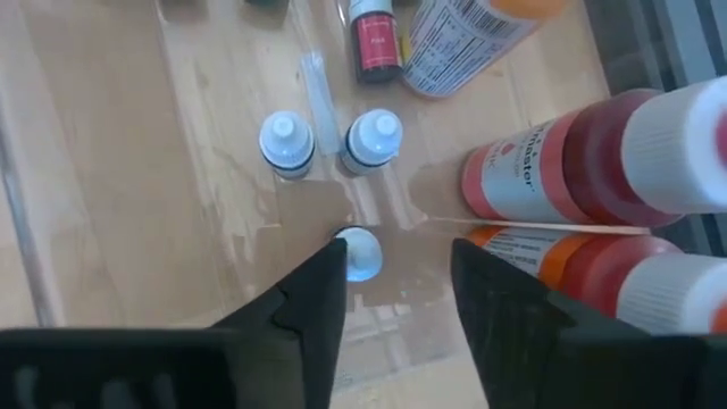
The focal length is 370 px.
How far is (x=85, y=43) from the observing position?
14.3 centimetres

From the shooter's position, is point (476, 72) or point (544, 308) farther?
point (476, 72)

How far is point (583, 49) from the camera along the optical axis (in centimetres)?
17.7

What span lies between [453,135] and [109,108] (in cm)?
14.2

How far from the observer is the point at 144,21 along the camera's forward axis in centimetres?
14.7

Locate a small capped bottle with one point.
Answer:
(358, 252)

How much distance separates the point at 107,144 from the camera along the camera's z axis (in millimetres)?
143

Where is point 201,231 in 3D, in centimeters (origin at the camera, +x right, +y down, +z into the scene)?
(-6.4, 1.0, 14.7)

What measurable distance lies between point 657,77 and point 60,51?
0.261 metres

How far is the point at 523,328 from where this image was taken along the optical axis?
0.069 metres

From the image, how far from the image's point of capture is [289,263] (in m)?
0.152

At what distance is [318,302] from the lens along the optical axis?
0.236 feet

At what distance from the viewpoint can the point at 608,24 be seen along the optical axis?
0.176 meters

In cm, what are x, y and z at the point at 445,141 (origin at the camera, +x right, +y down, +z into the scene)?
(3.7, -2.9, 16.5)

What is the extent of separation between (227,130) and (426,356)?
12.5 cm

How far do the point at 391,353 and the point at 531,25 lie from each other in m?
0.129

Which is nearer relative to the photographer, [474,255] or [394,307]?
[474,255]

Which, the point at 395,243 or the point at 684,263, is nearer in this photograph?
the point at 684,263
